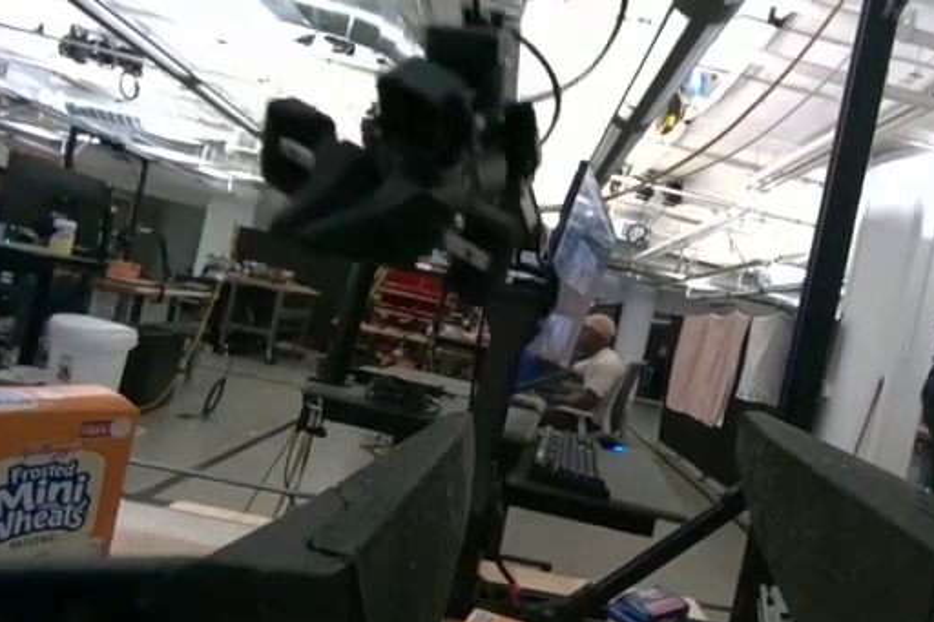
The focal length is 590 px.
1. Please state the horizontal and vertical adjustment that aligns the gripper's axis with the orange box at <37, 464>.
A) right 25.7 centimeters, then up 9.8 centimeters
B) right 25.7 centimeters, then down 9.8 centimeters
C) left 25.7 centimeters, then up 9.8 centimeters
D) left 25.7 centimeters, then down 9.8 centimeters
D)
2. How far does the arm still need to advance before the fingertips are even with the orange box at <37, 464>?
A) 125.3 centimeters
B) 14.3 centimeters
C) 29.5 centimeters
D) 60.7 centimeters
B)
